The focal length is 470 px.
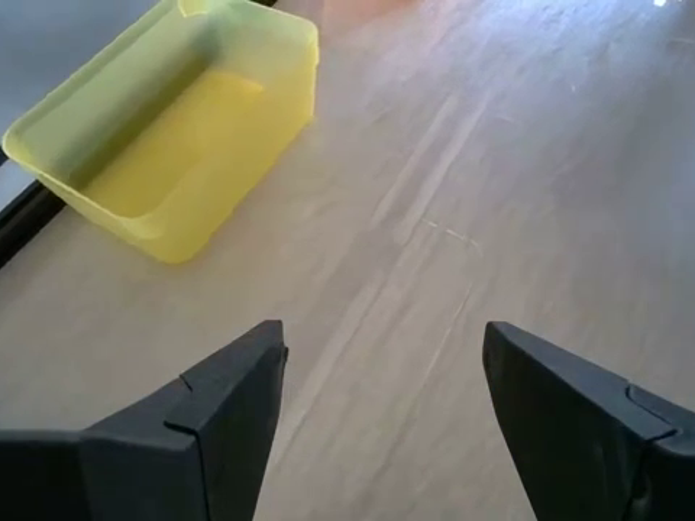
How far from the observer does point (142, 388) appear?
0.865 feet

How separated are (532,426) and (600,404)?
0.77 inches

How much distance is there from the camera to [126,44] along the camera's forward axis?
31.9 cm

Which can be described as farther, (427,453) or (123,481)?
(427,453)

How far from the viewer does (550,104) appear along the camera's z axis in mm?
361

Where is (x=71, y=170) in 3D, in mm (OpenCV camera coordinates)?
(-193, -63, 319)

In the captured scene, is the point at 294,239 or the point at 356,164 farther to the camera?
the point at 356,164

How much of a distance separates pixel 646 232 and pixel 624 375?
9.9 centimetres

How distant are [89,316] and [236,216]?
0.371 feet

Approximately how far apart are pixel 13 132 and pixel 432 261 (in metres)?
0.267

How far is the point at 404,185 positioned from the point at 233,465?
0.900ft

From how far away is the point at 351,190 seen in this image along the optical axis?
327 mm

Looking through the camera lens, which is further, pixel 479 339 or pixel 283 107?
pixel 283 107

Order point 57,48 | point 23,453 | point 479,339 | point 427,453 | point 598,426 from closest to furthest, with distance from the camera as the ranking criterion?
point 23,453, point 598,426, point 427,453, point 479,339, point 57,48

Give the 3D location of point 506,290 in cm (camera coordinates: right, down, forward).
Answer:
(9.5, 1.8, 28.6)

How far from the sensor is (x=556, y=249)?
299 millimetres

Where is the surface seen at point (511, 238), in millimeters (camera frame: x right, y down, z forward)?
(105, -14, 304)

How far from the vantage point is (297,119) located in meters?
0.343

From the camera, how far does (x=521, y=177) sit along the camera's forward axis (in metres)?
0.328

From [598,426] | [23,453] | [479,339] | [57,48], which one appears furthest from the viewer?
[57,48]

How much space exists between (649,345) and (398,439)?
0.495ft

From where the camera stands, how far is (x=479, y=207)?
31.6cm

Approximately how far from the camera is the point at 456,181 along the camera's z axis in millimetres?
327
